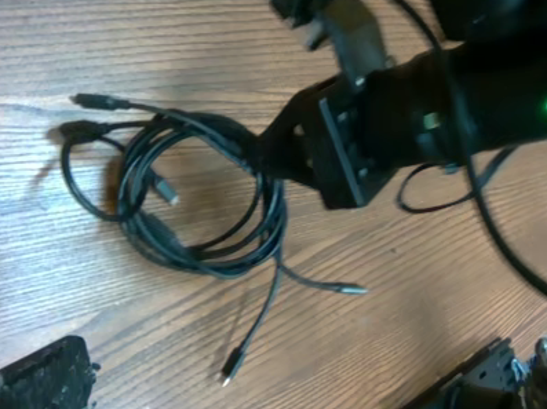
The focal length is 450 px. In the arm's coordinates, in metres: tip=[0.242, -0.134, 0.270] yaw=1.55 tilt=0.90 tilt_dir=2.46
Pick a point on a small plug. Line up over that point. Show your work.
Small plug: at (237, 355)
Spot straight below the gripper: (66, 317)
Gap right in the picture ≈ 0.136 m
Gap up in the picture ≈ -0.034 m
Picture right, in the arm's axes = (cos(yaw), sin(yaw)) = (cos(1.55), sin(1.55)) = (0.021, 1.000)
Picture up, in the arm's axes = (-sin(yaw), cos(yaw)) = (-1.000, 0.021)
Move = gap right · picture right + gap up · picture up = 0.136 · (0.021, 1.000) + (-0.034) · (-1.000, 0.021) = (0.037, 0.135) m
New position = tip + move = (0.242, -0.134) + (0.037, 0.135) = (0.279, 0.001) m
Length of the move = √(0.037² + 0.135²) = 0.140 m
Lined up already (within 0.02 m)? 0.140 ≥ 0.02, so no
